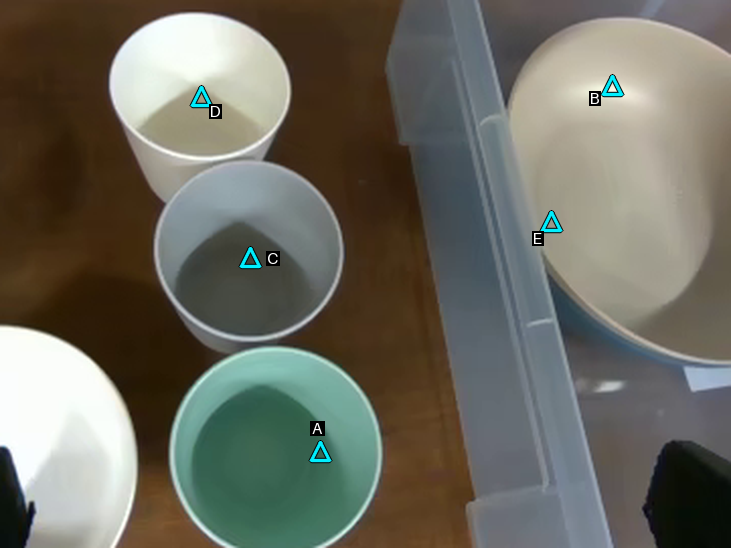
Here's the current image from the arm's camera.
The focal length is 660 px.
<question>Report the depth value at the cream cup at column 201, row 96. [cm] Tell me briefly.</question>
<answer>About 34.1 cm from the camera.</answer>
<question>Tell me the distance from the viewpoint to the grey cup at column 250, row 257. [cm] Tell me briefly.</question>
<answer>34.5 cm.</answer>
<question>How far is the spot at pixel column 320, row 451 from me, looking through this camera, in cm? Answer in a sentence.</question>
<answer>It's roughly 30.9 cm from the lens.</answer>
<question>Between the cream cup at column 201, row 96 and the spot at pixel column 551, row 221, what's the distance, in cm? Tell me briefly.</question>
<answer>Estimated: 21.0 cm.</answer>
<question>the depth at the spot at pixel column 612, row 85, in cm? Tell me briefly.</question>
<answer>39.9 cm, roughly.</answer>
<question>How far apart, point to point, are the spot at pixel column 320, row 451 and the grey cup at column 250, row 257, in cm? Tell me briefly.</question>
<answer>Around 10.6 cm, point to point.</answer>
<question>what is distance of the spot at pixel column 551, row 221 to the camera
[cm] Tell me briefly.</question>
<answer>Somewhere near 38.5 cm.</answer>
